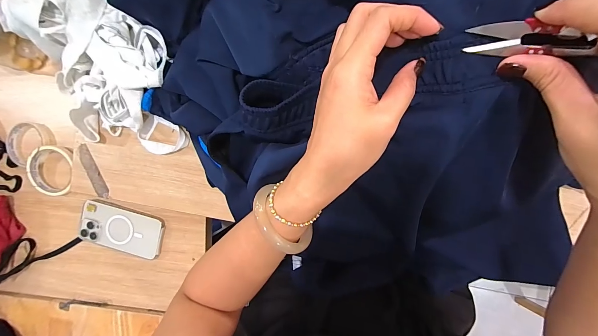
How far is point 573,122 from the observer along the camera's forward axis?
16.4 cm

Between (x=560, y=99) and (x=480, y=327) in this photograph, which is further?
(x=480, y=327)

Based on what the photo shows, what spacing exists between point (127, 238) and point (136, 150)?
0.564ft

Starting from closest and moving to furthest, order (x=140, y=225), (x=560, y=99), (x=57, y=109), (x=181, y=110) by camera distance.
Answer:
(x=560, y=99) → (x=181, y=110) → (x=140, y=225) → (x=57, y=109)

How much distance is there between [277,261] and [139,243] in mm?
347

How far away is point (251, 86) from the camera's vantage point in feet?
0.92

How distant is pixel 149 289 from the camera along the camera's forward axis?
525 millimetres

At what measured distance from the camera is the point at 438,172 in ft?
0.78

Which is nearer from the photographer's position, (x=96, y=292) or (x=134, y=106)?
(x=134, y=106)

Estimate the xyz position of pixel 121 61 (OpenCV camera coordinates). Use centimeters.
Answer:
(-26.1, -15.6, 40.6)

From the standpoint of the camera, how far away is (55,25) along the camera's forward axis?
1.352 ft

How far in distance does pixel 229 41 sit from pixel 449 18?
21.1cm

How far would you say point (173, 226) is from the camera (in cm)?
50.4

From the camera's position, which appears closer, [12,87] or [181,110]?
[181,110]

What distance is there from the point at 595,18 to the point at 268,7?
225 millimetres

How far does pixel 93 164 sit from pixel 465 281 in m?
0.65

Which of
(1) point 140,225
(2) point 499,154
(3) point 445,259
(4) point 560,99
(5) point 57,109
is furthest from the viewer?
(5) point 57,109

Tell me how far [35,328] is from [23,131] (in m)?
0.39

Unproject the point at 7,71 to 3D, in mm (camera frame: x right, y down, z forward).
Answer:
(-568, -188, 536)

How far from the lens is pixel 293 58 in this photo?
27.2 cm

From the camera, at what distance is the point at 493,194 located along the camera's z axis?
262 mm

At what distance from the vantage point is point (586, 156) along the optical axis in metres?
0.17

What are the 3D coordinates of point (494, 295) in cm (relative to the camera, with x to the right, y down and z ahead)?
(75.2, 49.3, 106.2)
